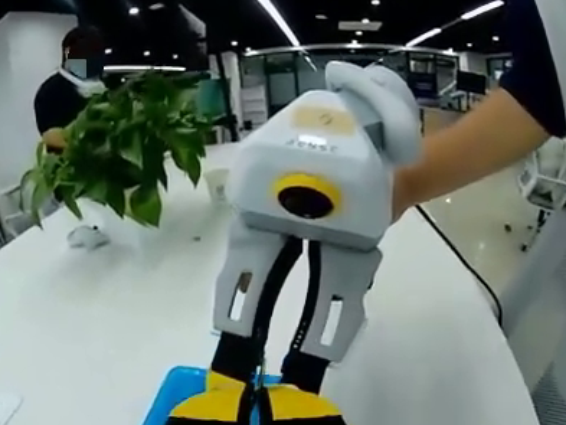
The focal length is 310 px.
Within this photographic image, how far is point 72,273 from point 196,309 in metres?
0.313

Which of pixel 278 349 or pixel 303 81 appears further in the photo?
pixel 303 81

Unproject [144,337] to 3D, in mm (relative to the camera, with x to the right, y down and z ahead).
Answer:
(-172, 155, 329)

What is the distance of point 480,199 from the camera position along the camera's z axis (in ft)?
9.341

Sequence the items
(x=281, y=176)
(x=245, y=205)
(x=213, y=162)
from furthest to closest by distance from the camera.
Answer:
(x=213, y=162) → (x=245, y=205) → (x=281, y=176)

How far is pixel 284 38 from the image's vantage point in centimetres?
537.6

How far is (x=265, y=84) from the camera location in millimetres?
5907

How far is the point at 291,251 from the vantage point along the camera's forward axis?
0.169 m

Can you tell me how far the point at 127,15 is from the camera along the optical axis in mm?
3072

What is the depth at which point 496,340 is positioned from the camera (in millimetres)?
275

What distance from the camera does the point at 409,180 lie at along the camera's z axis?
204mm

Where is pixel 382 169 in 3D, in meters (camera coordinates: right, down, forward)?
(0.040, -0.018, 0.117)

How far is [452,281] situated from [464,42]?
21.647ft

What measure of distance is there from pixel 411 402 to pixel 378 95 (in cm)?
26.1

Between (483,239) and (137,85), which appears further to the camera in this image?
(483,239)

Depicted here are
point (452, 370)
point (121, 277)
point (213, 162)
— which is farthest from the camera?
point (213, 162)

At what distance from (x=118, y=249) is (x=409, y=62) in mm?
6321

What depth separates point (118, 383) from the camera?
25.7cm

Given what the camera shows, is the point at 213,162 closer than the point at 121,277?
No

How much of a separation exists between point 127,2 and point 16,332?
4.015m

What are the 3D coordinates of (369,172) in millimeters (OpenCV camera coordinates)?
(33, -16, 111)

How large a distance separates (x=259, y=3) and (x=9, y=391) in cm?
506.7

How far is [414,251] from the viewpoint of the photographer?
482 mm
